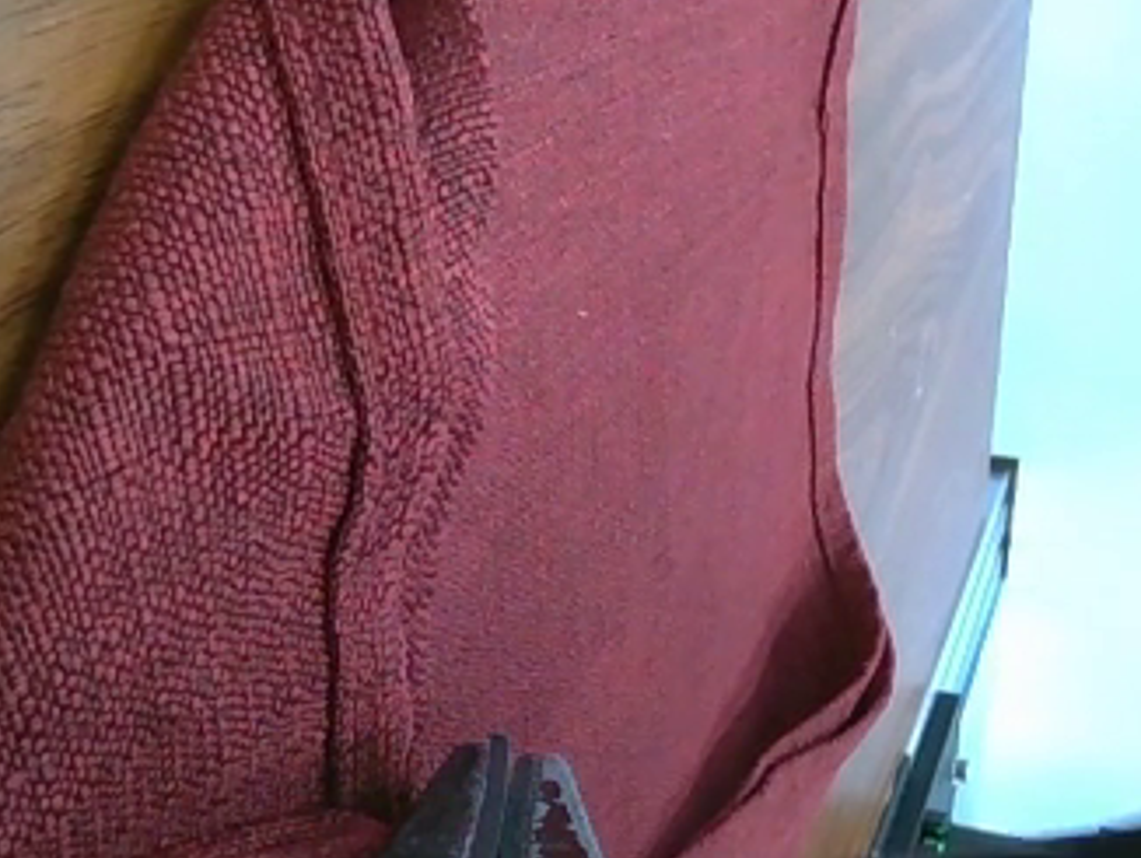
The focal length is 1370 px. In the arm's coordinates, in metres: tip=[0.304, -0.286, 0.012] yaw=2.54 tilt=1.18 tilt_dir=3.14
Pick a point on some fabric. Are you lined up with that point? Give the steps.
Fabric: at (414, 439)
Spot straight below the gripper: (412, 757)
Gap right in the picture: about -0.012 m
Gap up in the picture: about 0.039 m
Picture right, in the arm's axes = (cos(yaw), sin(yaw)) = (cos(2.54), sin(2.54)) = (-0.824, 0.566)
Picture up, in the arm's axes = (-sin(yaw), cos(yaw)) = (-0.566, -0.824)
Move = gap right * picture right + gap up * picture up = -0.012 * (-0.824, 0.566) + 0.039 * (-0.566, -0.824) = (-0.012, -0.039) m
New position = tip + move = (0.304, -0.286) + (-0.012, -0.039) = (0.292, -0.325) m
Length of the move = sqrt((-0.012)^2 + (-0.039)^2) = 0.041 m
Lined up (within 0.02 m)? 0.041 >= 0.02, so no
